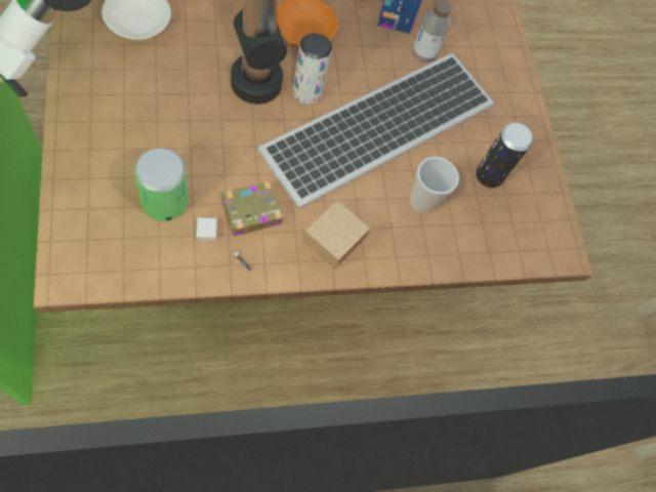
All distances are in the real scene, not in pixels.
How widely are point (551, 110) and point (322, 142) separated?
1193 mm

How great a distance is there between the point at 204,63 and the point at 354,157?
32.4 cm

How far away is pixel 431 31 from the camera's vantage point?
1.24 metres

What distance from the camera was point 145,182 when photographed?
1.01 metres

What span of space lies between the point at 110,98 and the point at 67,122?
0.272ft

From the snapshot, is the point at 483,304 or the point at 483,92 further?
the point at 483,304

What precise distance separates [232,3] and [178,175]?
0.46 metres

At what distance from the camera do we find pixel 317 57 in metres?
1.12

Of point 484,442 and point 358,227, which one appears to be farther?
point 358,227

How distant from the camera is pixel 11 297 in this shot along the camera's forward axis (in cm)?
144.7

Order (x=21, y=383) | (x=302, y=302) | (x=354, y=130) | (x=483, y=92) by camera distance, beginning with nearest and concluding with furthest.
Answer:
(x=354, y=130) → (x=483, y=92) → (x=21, y=383) → (x=302, y=302)

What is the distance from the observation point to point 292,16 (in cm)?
130.5

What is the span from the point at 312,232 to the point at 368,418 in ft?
1.75

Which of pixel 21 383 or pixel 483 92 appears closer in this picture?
pixel 483 92

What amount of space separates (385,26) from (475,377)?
89.9 centimetres

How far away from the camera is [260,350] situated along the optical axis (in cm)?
169.1

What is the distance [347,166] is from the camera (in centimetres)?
117.7

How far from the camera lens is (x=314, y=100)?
48.28 inches

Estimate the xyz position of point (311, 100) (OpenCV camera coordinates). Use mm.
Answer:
(-30, -257, 1223)

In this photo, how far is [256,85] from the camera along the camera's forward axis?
1.19 meters

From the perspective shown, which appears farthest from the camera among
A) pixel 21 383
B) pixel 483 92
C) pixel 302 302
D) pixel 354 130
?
pixel 302 302

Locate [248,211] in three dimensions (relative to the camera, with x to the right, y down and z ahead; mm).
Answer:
(-127, -55, 1104)

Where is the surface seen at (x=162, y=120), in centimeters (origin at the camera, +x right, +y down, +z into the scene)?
(-28.3, -21.4, 118.0)
